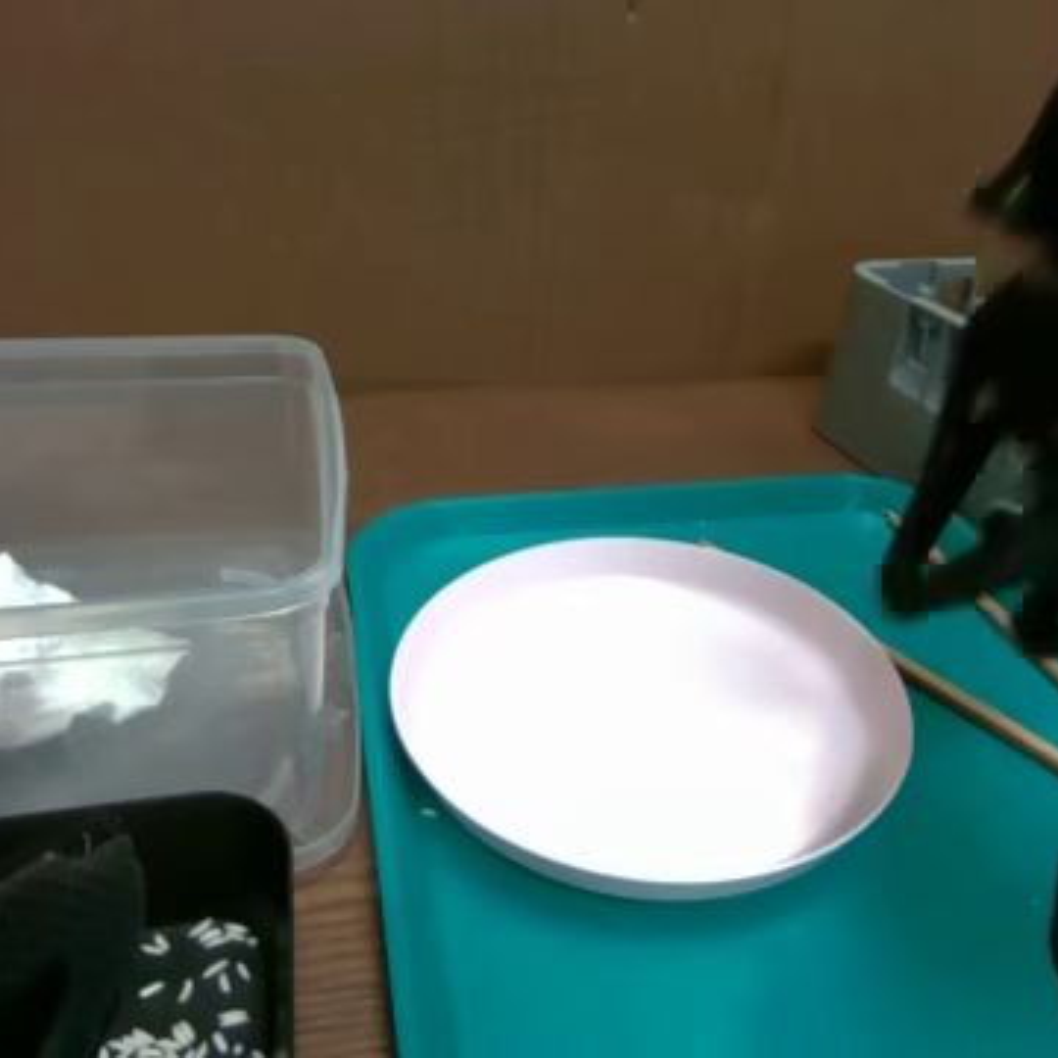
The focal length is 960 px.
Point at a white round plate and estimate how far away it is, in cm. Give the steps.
Pixel: (653, 715)
Edge pixels: (395, 718), (909, 718)
Size in the image = 909 − 395 = 514 px
Physical size ≈ 18.2 cm
Depth = focal length × physical size / size in the image = 960 × 18.2 / 514 = 34.0 cm
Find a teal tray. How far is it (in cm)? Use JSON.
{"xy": [883, 956], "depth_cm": 28.1}
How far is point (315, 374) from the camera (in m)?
0.347
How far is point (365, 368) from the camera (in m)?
0.594
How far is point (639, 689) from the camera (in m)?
0.371
